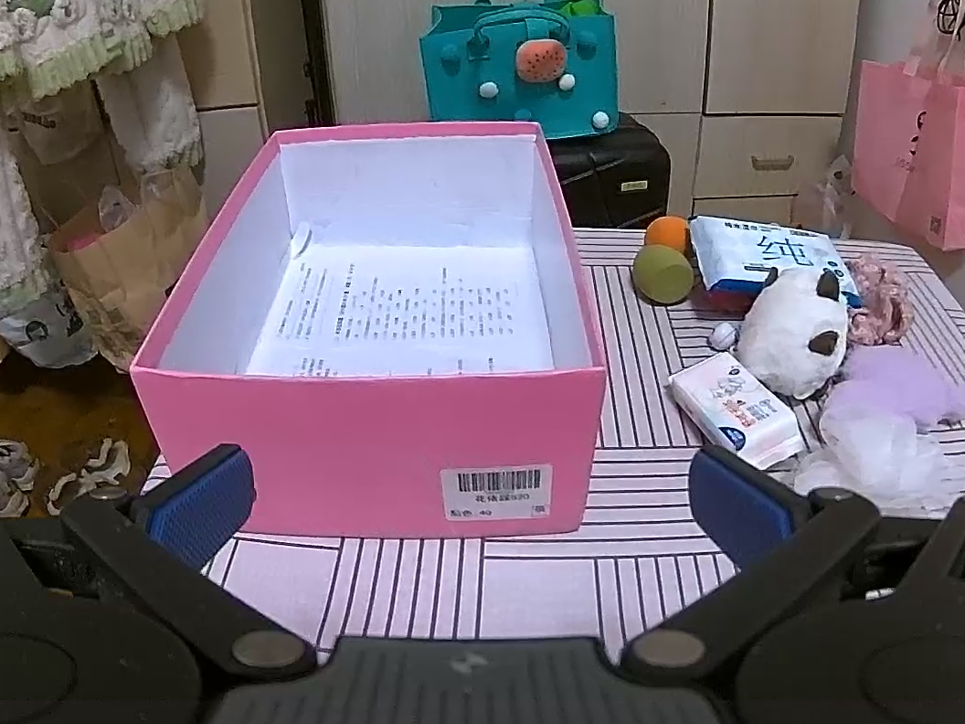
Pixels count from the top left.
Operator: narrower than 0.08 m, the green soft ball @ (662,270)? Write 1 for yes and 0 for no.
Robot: 1
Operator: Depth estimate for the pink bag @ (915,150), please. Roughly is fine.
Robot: 0.92 m
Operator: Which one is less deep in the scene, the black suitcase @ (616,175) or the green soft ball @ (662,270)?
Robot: the green soft ball
